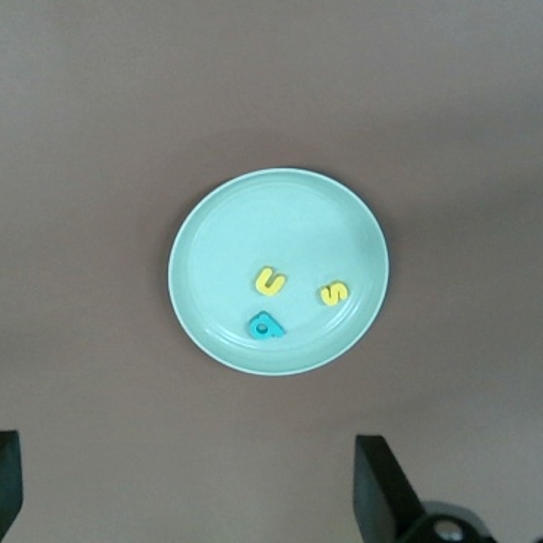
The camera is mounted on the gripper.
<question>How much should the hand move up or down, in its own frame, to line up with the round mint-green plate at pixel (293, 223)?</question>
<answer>3.5 centimetres up.</answer>
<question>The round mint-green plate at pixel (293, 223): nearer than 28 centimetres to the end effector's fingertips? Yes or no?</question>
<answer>No.</answer>
